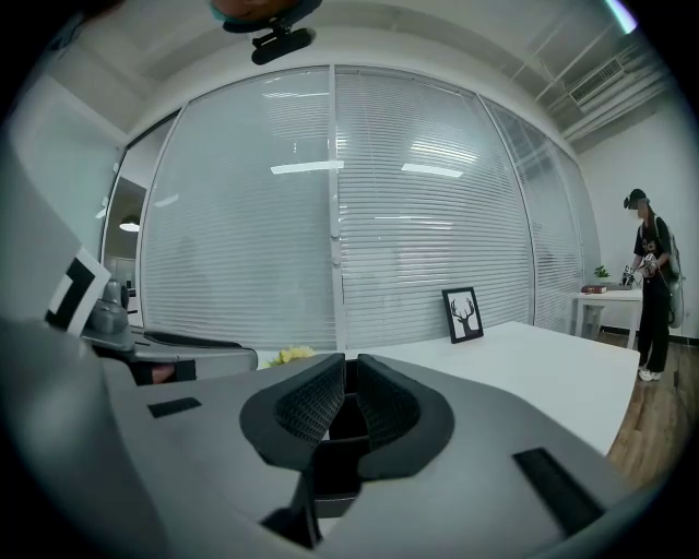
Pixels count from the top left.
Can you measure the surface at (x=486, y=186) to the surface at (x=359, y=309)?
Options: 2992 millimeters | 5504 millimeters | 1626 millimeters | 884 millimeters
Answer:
884 millimeters
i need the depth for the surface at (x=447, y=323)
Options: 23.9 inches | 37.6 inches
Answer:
23.9 inches
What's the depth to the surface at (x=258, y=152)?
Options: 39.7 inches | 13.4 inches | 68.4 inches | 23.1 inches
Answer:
23.1 inches
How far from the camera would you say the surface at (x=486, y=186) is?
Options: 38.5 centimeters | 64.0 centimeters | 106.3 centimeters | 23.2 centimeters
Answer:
64.0 centimeters
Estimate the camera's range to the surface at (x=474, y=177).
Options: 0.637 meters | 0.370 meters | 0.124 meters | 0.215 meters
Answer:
0.637 meters
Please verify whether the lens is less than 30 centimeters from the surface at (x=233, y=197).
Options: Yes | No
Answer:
No
